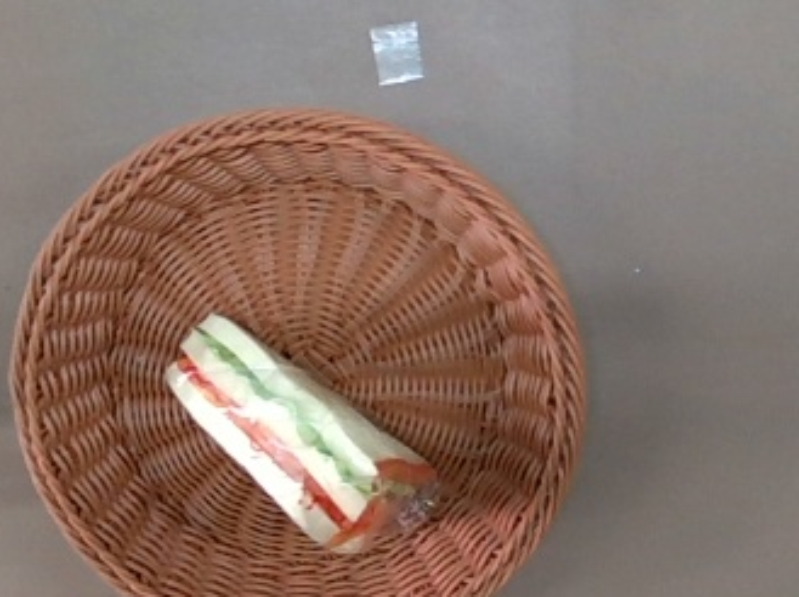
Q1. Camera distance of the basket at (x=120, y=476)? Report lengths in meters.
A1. 0.529 m

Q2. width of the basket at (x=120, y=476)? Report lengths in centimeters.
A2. 29.6 cm

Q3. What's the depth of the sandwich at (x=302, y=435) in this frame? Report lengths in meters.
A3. 0.447 m

